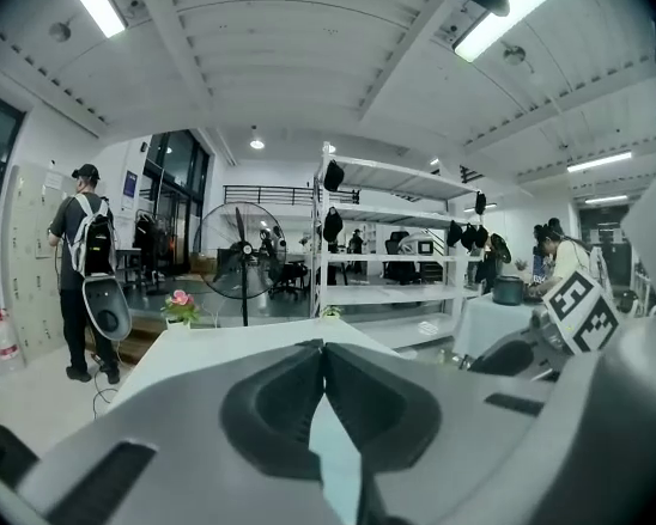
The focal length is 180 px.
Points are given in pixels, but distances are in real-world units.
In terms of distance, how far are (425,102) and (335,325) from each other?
2643 mm

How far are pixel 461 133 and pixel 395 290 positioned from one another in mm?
2598

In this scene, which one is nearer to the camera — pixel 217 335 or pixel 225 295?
pixel 217 335

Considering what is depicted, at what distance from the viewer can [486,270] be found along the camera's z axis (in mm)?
1795

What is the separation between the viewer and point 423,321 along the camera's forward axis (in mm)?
2193

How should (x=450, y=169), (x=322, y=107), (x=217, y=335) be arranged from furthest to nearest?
(x=450, y=169) → (x=322, y=107) → (x=217, y=335)

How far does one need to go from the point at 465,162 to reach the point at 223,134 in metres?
6.980

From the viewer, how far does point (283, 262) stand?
1594mm

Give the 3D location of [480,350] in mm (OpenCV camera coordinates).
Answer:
(1266, 742, 1166)

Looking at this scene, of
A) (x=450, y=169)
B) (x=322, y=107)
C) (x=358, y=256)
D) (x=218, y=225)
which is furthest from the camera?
(x=450, y=169)

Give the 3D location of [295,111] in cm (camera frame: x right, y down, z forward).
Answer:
(-38.6, -181.8, 176.3)

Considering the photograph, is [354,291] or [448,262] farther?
[448,262]

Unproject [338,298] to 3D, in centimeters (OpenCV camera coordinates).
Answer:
(8.6, 30.3, 150.7)

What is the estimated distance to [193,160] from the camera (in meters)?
4.570

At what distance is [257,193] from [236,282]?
21.703ft

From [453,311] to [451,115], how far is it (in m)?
2.739

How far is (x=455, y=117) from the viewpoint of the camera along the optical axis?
173.9 centimetres

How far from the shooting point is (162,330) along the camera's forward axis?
1.381 m

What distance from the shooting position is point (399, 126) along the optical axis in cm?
205.2

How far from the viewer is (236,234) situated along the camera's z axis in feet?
4.292

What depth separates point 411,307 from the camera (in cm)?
269.6

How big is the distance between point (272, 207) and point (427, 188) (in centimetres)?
621.8

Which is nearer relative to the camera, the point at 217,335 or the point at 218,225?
the point at 217,335
